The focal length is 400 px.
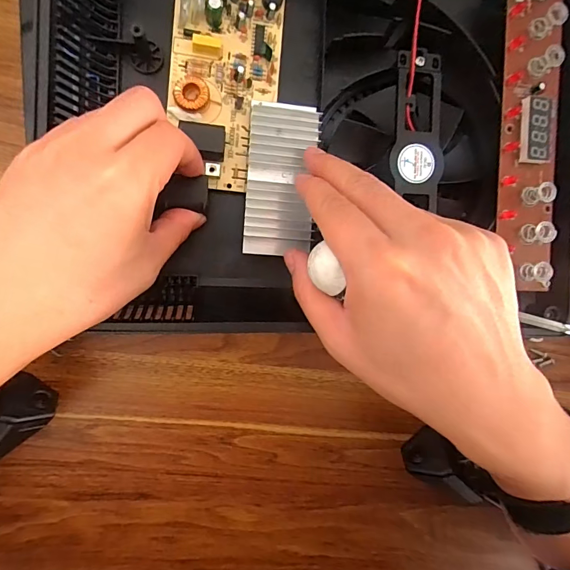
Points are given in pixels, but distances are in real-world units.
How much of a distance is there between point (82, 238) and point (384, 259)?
0.131 m

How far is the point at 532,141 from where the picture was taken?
0.259 meters

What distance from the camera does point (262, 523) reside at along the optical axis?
316mm

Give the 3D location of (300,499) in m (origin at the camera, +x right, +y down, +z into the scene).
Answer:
(0.012, 0.169, 0.319)

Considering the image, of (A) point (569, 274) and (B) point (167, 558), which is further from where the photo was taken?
(B) point (167, 558)

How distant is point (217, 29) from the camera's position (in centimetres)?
25.5

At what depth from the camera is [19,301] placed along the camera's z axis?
0.537ft

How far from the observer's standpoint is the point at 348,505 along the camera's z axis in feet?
1.072

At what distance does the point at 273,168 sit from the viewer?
256 millimetres

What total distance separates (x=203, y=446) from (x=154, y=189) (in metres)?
0.207

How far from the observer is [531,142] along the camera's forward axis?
0.851 ft

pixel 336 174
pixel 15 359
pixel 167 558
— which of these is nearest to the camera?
pixel 15 359

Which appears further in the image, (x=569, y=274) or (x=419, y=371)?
(x=569, y=274)

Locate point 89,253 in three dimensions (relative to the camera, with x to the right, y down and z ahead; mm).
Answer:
(-87, -14, 173)

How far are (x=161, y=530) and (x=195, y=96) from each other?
312 millimetres

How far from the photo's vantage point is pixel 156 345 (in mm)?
297

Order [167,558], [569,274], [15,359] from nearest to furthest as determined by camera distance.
[15,359], [569,274], [167,558]

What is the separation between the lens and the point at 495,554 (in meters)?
0.345

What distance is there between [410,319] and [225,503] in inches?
9.06

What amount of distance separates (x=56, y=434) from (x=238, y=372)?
138 millimetres

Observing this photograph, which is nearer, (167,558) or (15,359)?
(15,359)

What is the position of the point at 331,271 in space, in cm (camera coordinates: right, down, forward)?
(2.3, -0.7, 19.8)

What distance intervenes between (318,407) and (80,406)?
0.179m
